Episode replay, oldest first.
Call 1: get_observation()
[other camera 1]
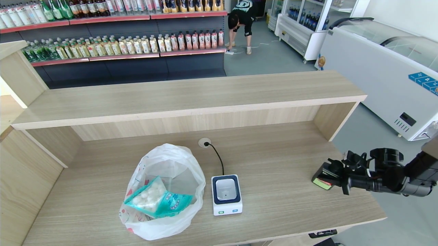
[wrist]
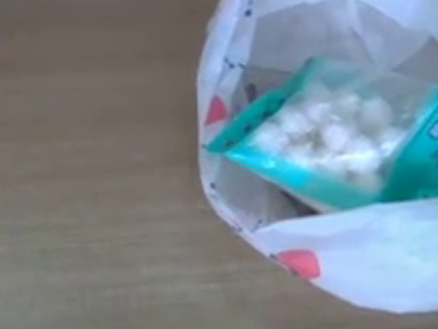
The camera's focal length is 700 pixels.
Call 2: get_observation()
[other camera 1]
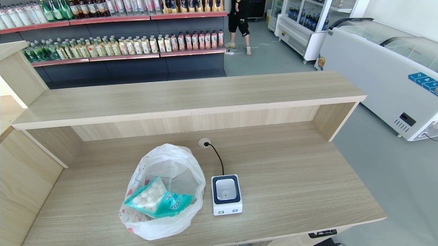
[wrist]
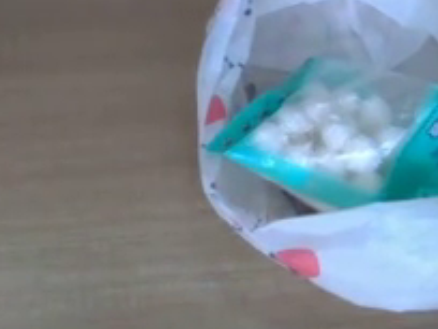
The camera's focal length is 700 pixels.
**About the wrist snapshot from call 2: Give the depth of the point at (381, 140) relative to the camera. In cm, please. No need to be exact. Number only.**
44

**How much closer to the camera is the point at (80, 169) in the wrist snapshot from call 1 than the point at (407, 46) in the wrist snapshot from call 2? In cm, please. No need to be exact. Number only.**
8

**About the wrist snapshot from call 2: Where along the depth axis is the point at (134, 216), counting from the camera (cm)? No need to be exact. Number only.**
46

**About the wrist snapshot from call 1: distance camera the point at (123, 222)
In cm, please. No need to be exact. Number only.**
46

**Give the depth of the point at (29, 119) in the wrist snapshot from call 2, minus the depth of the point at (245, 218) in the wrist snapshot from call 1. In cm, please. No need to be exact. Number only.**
10

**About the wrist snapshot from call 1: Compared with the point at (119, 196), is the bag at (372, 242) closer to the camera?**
Yes.

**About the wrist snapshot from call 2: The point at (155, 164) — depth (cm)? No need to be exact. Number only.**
49

